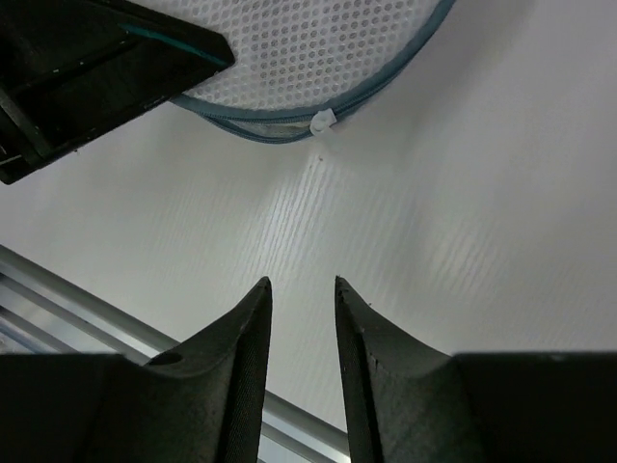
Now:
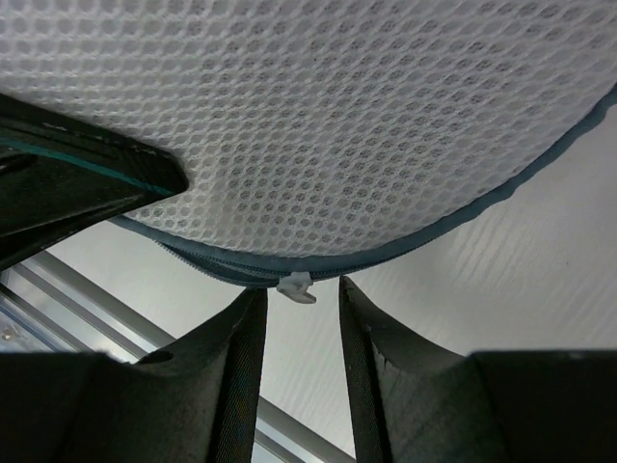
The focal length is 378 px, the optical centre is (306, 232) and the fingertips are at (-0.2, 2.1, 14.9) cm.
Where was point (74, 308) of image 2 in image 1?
[77, 322]
